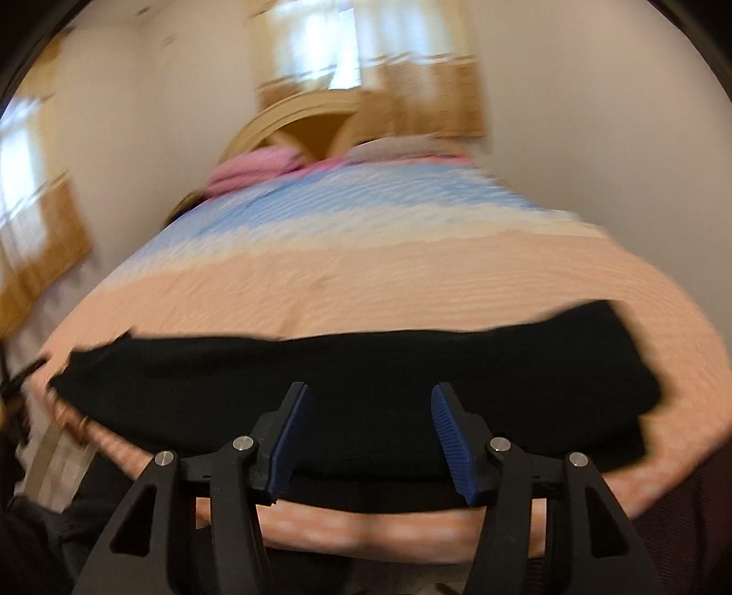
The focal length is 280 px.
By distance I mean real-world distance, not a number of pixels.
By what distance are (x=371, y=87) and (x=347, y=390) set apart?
190.3 centimetres

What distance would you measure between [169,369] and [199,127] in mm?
2337

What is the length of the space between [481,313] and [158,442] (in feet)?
1.029

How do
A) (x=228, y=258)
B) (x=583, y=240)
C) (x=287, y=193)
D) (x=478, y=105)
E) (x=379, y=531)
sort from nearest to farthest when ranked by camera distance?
(x=379, y=531) → (x=583, y=240) → (x=228, y=258) → (x=287, y=193) → (x=478, y=105)

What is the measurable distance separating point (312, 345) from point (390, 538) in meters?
0.161

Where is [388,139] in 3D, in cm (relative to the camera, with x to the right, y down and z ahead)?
(12.2, -103.0, 143.4)

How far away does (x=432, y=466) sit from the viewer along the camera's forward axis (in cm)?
14.3

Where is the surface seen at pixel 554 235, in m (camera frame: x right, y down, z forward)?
(0.307, -0.129, 0.375)

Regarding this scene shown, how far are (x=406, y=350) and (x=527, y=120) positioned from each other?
6.346 feet

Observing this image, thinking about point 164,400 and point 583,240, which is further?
point 583,240

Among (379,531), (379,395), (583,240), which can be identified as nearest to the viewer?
(379,531)

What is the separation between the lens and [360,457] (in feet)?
0.502

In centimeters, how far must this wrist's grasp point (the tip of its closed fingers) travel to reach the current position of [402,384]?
6.8

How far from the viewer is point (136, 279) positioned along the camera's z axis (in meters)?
0.575

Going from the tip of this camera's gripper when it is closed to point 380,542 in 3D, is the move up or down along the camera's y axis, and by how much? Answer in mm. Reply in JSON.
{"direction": "down", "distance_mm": 88}

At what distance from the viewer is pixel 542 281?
0.265 meters

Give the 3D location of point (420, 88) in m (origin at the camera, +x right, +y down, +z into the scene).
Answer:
(0.331, -1.405, 1.312)

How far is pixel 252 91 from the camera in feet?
4.838

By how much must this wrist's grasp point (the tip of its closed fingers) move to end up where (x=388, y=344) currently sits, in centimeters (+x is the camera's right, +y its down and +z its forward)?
(1.5, -1.3, 9.2)

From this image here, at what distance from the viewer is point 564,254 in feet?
1.021

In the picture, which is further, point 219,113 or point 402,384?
point 219,113

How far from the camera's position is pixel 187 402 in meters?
0.205

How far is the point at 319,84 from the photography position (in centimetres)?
143.6

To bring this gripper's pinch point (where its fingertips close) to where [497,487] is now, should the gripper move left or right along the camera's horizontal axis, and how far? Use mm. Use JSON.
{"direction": "right", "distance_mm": 32}

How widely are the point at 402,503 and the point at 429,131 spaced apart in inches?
73.48

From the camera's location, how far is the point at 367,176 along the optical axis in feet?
3.390

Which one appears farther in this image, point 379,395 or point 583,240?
point 583,240
